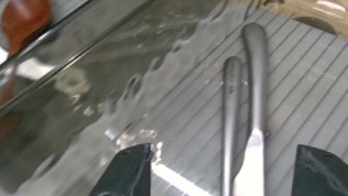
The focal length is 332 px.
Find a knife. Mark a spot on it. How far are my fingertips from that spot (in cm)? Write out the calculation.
Where the fingertips would meet: pixel (216, 163), depth ≈ 11.2 cm
Knife: pixel (254, 76), depth ≈ 23.5 cm
Ahead = object depth - fingertip depth = 23.5 - 11.2 = 12.3 cm
Right of the fingertips ≈ 3.7 cm
Down from the fingertips ≈ -5.5 cm
Straight-line distance = √(ahead² + right² + down²) = √(12.3² + 3.7² + (-5.5)²) = 14.0 cm
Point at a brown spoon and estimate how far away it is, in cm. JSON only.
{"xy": [26, 10], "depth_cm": 27.3}
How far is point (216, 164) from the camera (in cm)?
20.3
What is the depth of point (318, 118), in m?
0.22
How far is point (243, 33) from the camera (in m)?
0.26
